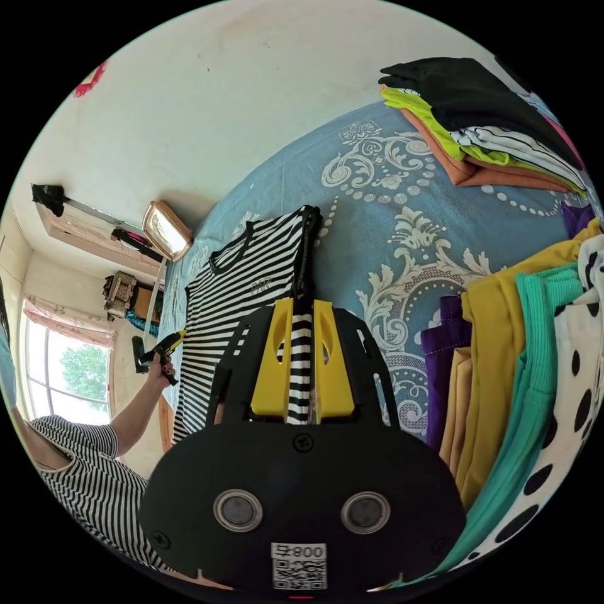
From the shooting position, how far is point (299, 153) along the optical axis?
43.3 cm

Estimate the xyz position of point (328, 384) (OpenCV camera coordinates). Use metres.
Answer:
(0.010, 0.032, 0.069)

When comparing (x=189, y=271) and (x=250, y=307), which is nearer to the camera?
(x=250, y=307)

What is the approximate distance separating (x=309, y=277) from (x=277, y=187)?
0.355 metres

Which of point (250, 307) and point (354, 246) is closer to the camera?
point (354, 246)

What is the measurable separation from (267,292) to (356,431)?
0.315 m

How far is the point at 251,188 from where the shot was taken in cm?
56.0

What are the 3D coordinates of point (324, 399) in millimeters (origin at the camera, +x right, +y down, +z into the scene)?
(8, 36, 63)

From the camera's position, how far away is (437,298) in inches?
6.54

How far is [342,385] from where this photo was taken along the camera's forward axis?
0.223 ft

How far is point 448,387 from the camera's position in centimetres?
12.4

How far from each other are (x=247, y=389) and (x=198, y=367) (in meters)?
0.533

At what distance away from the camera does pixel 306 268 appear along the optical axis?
0.271 metres

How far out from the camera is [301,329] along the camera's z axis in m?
0.253

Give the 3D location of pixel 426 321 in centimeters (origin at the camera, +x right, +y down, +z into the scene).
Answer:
(13.8, 1.6, 17.0)

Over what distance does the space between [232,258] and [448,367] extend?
54.3cm

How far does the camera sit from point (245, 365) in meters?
0.073

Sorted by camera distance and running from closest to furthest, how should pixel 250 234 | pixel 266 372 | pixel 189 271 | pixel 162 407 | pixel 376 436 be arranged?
pixel 376 436
pixel 266 372
pixel 250 234
pixel 189 271
pixel 162 407

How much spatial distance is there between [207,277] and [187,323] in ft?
0.671

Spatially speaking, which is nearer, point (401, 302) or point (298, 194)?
point (401, 302)

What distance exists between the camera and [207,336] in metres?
0.473

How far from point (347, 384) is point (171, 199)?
1.214 metres

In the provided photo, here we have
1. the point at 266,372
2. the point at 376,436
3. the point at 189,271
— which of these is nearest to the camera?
the point at 376,436
